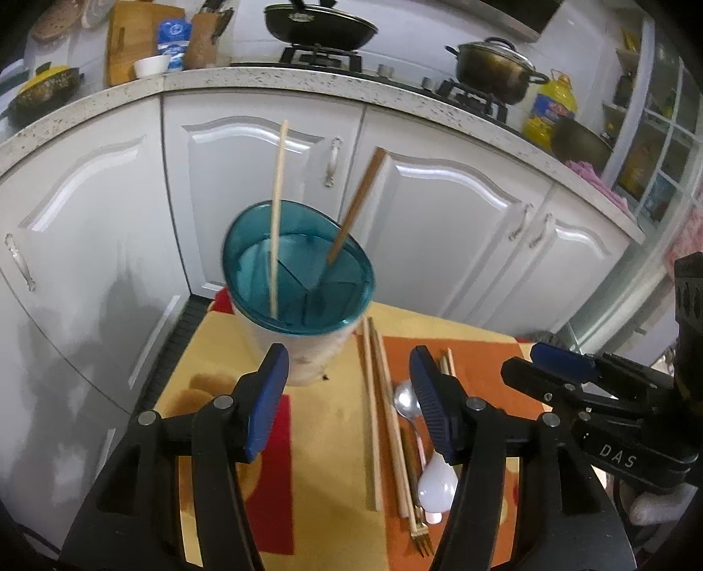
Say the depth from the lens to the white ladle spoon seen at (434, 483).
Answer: 19.8 cm
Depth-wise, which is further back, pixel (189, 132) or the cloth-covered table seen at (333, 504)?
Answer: Pixel (189, 132)
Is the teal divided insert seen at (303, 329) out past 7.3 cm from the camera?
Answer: Yes
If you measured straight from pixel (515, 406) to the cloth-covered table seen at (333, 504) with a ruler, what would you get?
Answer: 25.7 cm
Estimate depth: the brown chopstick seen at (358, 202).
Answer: 21.9 cm
